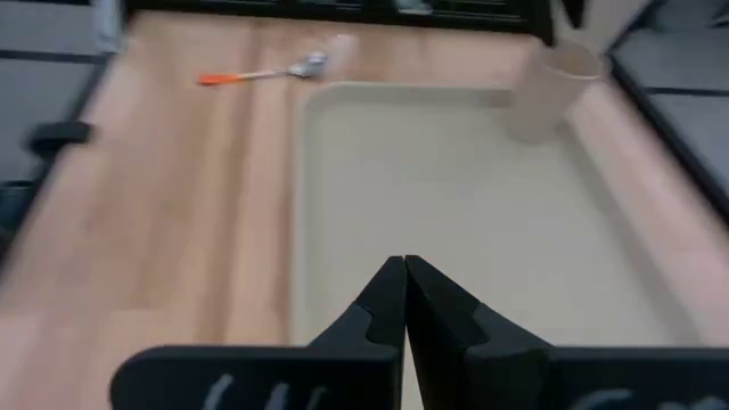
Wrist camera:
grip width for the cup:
0.06 meters
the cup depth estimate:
0.41 meters
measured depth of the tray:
0.39 meters
